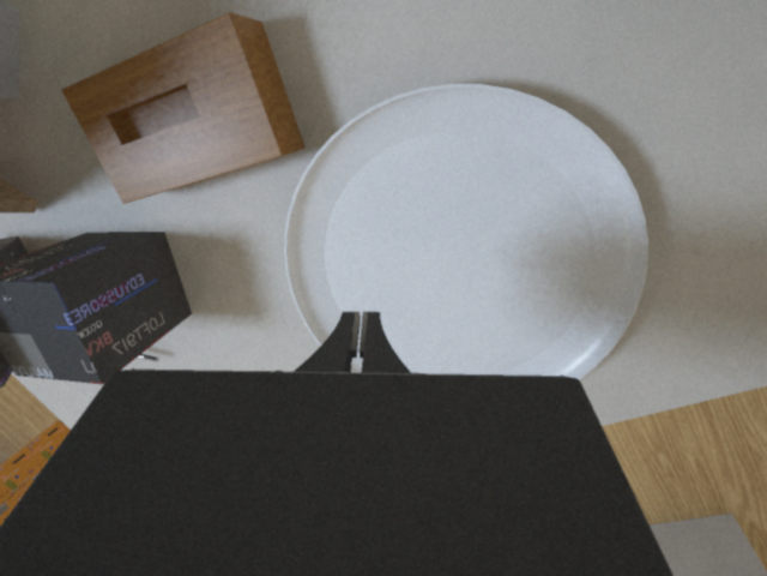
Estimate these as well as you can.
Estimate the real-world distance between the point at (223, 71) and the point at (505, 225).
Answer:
Approximately 14.4 cm
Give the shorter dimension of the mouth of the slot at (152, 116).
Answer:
Approximately 1.4 cm
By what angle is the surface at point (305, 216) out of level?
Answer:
Approximately 30°
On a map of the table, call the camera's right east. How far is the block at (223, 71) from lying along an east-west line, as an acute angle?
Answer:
Approximately 16°
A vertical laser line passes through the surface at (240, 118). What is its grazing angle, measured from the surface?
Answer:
Approximately 90°
